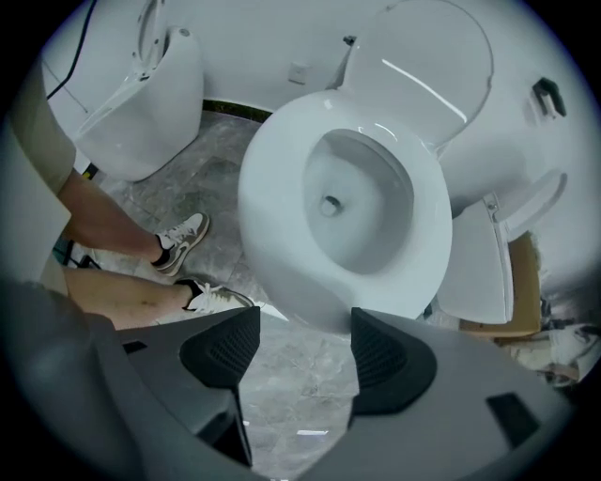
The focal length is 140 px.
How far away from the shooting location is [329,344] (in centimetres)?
47.6

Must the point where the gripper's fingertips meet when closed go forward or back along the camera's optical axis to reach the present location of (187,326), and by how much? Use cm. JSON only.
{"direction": "back", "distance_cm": 5.8}

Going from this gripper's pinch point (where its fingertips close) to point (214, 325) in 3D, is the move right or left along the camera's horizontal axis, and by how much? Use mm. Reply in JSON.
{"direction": "left", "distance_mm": 35}

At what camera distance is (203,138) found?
0.62 metres

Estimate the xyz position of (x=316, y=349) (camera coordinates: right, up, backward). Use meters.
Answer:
(0.056, -0.424, -0.464)

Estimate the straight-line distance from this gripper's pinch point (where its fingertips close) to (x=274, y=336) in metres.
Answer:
0.47

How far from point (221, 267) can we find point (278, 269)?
47.1 cm

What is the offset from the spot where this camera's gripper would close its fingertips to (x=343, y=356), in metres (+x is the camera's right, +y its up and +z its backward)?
(0.175, -0.430, -0.364)

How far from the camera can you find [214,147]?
612mm

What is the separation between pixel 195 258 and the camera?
1.477 ft

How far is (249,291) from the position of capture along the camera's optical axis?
1.530ft

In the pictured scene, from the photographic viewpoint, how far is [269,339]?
0.45m

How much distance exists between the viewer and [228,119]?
0.70 meters

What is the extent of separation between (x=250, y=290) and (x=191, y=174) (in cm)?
60.9

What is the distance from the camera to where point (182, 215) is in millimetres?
481

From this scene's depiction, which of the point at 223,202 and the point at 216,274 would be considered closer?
the point at 216,274

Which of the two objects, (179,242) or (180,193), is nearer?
(179,242)

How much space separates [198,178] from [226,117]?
21.81 inches

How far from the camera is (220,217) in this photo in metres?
0.52

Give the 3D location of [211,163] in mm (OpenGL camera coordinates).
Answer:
(-447, 371, -580)

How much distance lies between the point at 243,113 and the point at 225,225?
2.595 feet

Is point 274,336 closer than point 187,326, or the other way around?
point 187,326

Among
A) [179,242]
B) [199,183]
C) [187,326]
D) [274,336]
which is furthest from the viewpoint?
[199,183]

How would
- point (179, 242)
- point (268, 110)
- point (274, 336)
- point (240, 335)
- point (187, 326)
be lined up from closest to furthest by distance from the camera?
point (187, 326) → point (240, 335) → point (179, 242) → point (274, 336) → point (268, 110)

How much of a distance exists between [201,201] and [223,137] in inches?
17.43

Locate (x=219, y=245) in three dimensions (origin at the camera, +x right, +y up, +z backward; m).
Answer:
(-0.311, -0.025, -0.486)

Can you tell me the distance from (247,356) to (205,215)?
1.807 feet
